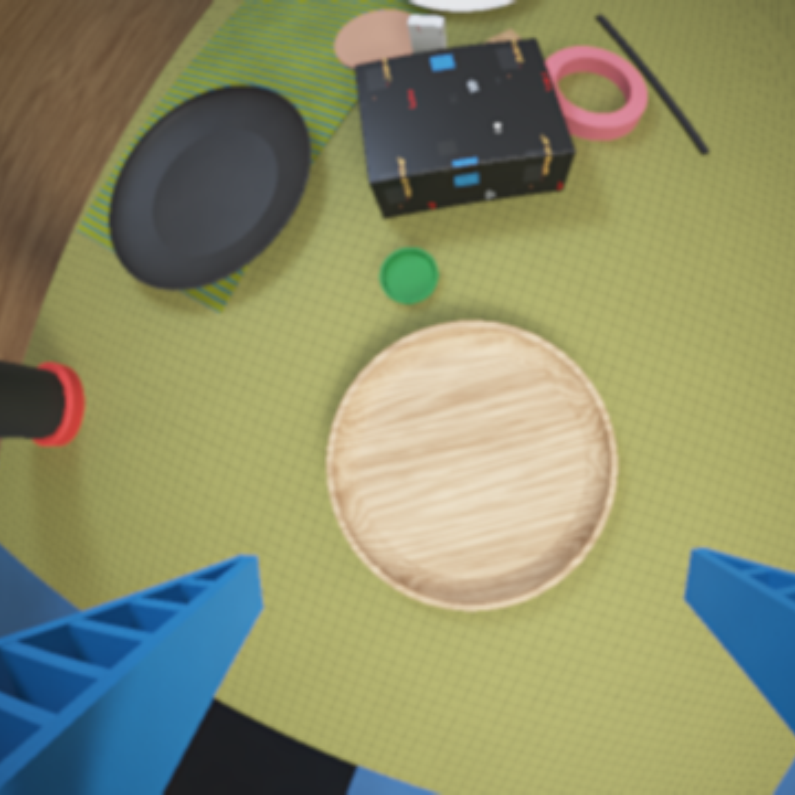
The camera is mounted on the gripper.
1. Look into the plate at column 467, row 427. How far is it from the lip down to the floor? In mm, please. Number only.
20
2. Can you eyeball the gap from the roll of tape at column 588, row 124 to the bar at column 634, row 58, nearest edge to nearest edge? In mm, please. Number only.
21
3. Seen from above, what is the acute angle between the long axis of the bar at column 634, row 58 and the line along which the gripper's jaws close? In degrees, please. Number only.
65
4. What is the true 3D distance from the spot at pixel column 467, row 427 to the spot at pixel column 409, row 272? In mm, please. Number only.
143
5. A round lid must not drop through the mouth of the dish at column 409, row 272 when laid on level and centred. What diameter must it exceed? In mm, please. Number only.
46
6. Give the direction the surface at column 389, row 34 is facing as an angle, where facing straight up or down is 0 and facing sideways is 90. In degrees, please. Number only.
0
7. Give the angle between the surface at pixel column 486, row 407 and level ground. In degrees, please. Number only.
0
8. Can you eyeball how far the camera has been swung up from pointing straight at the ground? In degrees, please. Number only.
10
